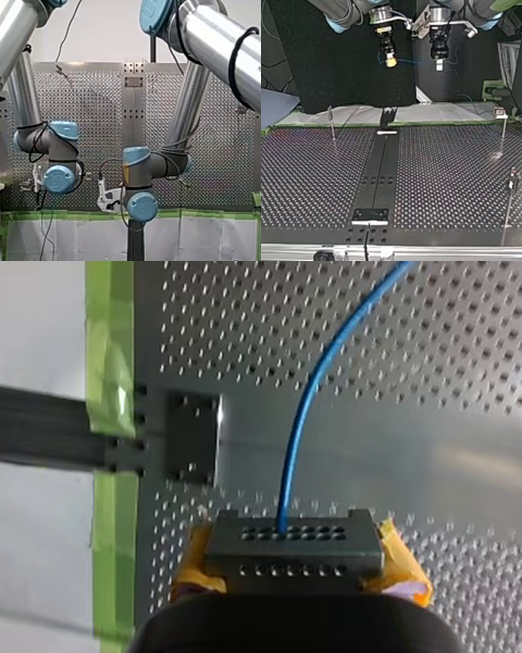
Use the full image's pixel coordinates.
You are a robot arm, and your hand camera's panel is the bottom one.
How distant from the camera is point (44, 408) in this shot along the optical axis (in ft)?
1.792

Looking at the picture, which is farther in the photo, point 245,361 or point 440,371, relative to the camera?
point 245,361

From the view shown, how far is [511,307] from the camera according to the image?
0.439 metres

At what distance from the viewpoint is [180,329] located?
0.498 metres

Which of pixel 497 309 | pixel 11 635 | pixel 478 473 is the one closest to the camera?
pixel 497 309

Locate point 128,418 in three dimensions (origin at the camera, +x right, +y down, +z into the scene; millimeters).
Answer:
(-140, -40, 527)

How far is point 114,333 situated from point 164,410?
0.293 ft

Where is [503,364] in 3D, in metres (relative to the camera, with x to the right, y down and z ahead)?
(0.225, -0.086, 0.451)

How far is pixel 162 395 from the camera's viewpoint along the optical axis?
0.516 metres

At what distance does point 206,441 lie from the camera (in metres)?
0.514

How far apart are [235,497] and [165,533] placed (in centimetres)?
9.2

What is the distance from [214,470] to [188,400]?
0.077 metres

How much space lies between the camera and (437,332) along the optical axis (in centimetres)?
45.5

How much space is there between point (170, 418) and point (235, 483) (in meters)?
0.096

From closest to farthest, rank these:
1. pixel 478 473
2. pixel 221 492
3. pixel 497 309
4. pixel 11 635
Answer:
pixel 497 309, pixel 478 473, pixel 221 492, pixel 11 635

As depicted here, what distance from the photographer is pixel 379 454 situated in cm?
49.0

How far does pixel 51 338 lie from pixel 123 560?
251mm

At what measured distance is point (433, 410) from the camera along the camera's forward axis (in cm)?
47.1

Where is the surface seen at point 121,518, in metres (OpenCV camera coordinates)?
(-0.155, 0.068, 0.556)

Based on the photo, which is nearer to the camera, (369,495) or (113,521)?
(369,495)

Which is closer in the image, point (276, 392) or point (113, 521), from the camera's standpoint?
point (276, 392)

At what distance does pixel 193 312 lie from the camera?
19.36 inches

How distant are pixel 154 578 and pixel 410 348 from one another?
1.220 feet
